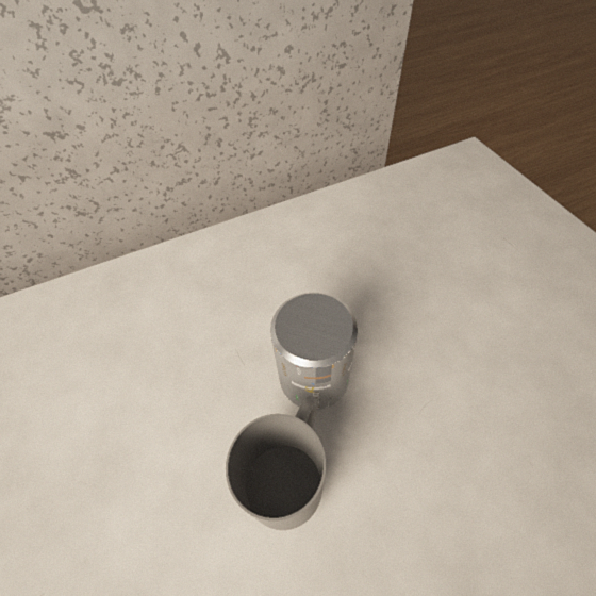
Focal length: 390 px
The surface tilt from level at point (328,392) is 90°.
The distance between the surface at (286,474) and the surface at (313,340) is 13.7 cm.
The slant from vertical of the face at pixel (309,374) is 0°.
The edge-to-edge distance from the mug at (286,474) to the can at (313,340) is 0.6 cm.
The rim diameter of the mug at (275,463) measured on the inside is 7.0 cm.
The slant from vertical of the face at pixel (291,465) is 90°.
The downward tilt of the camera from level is 55°.
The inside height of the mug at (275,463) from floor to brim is 8.9 cm.
